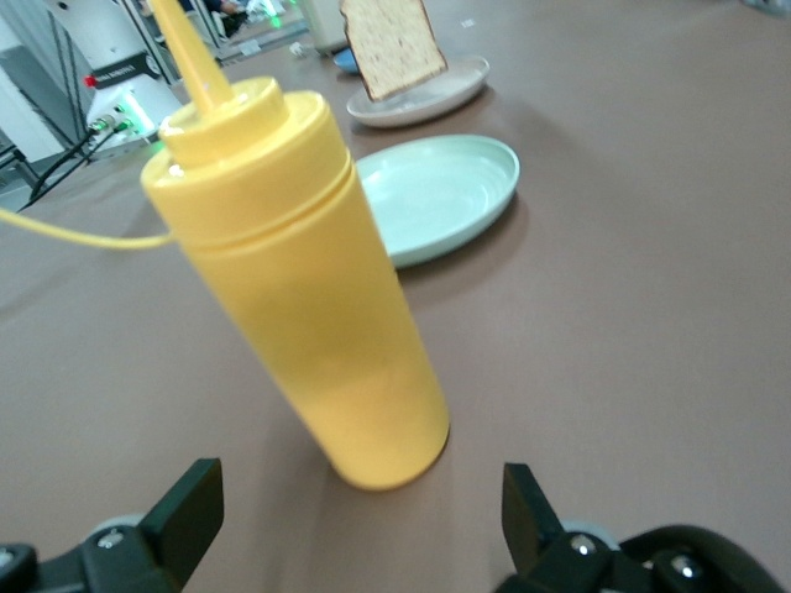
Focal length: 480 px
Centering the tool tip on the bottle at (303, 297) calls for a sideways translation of 0.019 m to the left.
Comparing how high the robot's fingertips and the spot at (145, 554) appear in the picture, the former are higher.
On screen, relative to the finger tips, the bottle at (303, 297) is higher.
